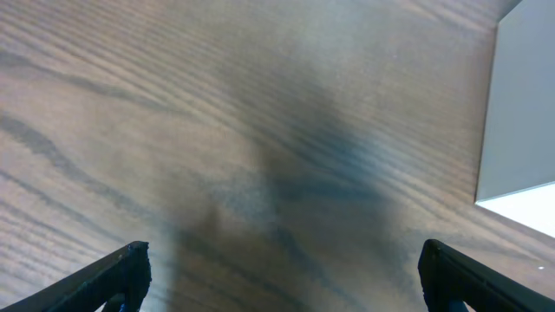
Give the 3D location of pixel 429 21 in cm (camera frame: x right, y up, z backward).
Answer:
(13.6, 12.3, -25.2)

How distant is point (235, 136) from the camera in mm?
189

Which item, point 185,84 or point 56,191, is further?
point 185,84

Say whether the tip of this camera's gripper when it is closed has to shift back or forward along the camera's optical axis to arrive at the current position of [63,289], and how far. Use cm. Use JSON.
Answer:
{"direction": "back", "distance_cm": 3.0}

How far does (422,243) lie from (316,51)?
0.519ft

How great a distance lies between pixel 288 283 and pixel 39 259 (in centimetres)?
13.6

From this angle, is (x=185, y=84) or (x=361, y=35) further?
(x=361, y=35)

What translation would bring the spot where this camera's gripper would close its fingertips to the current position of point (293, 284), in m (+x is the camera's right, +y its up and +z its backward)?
(0.009, -0.040, -0.066)

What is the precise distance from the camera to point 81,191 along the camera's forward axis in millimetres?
165

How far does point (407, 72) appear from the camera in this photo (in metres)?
0.23

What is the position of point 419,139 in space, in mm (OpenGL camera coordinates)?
(103, 12, -206)

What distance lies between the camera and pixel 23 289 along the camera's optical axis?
0.474 ft

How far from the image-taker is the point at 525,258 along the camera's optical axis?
18.4cm

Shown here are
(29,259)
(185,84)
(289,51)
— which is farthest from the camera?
(289,51)

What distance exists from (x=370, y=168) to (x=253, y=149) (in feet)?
0.27

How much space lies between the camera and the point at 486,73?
9.39 inches

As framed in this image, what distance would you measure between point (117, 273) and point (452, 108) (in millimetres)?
241

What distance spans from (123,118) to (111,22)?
0.08m

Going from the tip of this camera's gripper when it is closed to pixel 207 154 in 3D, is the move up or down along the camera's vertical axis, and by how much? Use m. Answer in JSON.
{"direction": "up", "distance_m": 0.035}

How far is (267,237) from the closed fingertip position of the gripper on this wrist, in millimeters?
75

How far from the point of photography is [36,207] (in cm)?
15.9

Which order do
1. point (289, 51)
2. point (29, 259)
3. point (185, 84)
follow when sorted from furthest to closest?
1. point (289, 51)
2. point (185, 84)
3. point (29, 259)

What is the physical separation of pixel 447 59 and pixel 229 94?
188mm

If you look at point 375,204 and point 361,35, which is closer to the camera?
point 375,204

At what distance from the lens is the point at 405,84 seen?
22.3cm

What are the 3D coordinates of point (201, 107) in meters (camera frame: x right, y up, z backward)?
(-0.053, 0.033, -0.193)

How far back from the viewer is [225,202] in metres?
0.17
